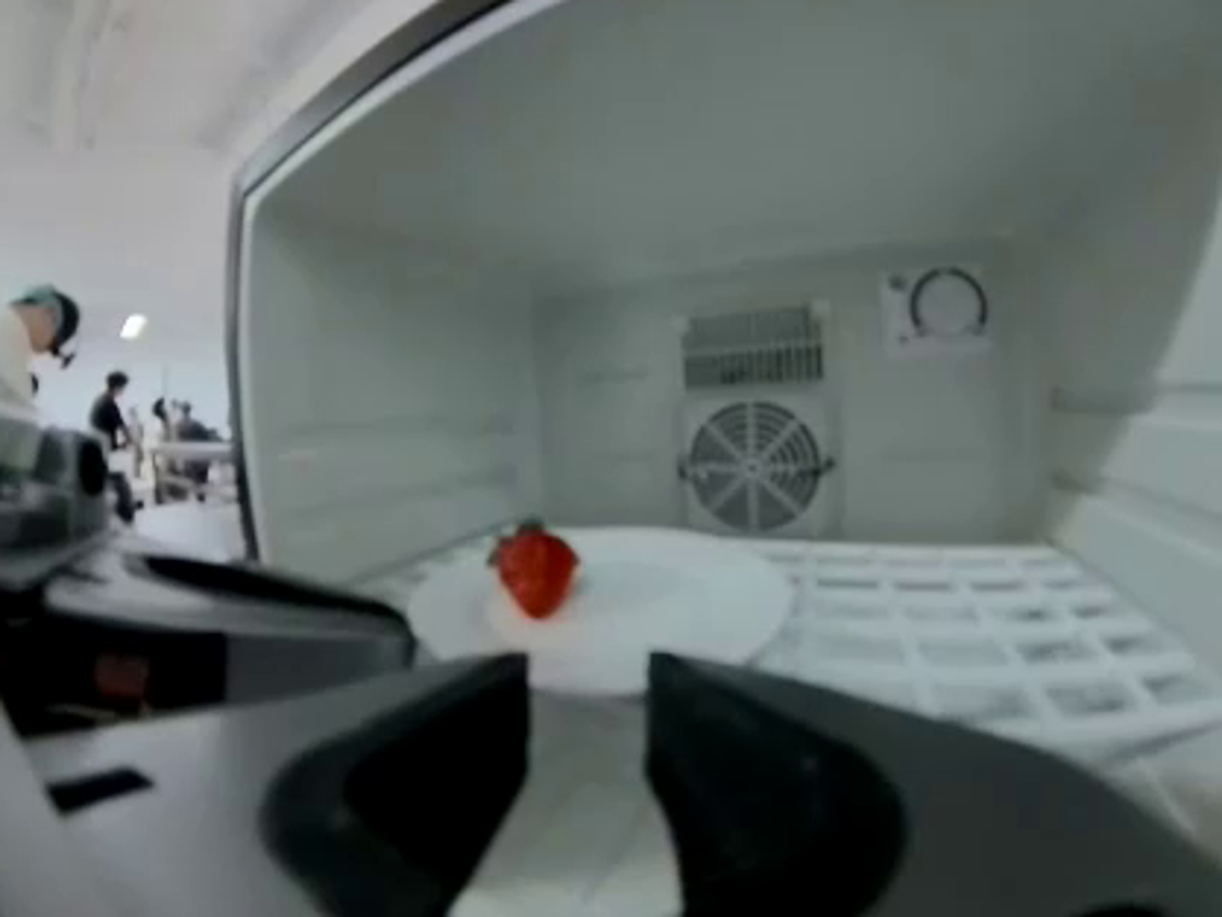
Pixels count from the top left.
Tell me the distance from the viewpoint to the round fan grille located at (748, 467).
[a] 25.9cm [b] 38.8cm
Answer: a
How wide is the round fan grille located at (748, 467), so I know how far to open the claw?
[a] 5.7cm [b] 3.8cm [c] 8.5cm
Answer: c
